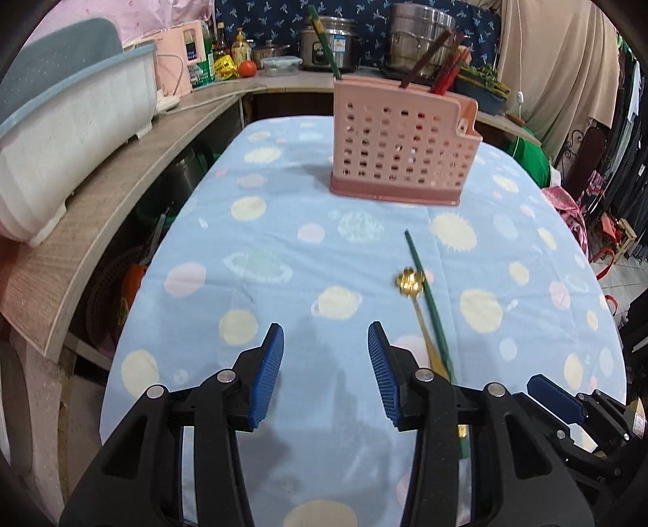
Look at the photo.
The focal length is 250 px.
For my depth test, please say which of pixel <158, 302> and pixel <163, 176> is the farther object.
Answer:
Pixel <163, 176>.
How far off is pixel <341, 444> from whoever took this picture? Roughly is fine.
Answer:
14 centimeters.
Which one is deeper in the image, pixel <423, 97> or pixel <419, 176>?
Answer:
Pixel <419, 176>.
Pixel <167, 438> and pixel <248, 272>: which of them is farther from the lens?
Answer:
Pixel <248, 272>.
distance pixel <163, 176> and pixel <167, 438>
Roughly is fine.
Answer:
62 centimeters.
